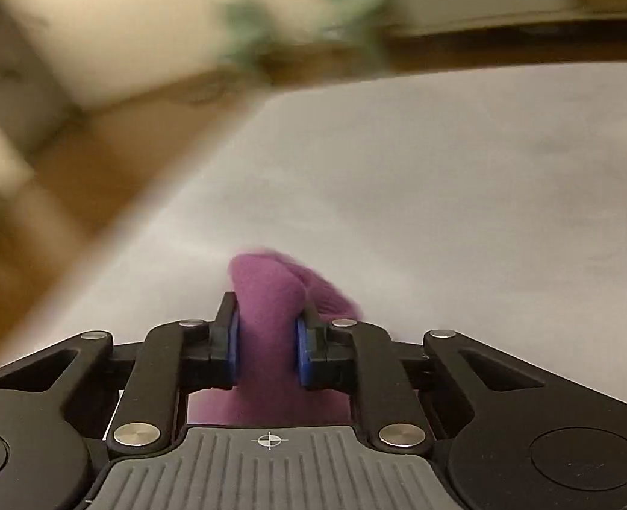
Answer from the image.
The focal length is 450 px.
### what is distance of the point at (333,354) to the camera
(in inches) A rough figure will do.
4 in

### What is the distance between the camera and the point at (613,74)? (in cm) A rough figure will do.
36 cm

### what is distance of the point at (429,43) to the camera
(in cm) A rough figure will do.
158 cm

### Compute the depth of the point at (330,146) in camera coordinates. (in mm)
510 mm

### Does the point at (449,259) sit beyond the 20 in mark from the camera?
no

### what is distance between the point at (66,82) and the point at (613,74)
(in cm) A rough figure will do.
455 cm

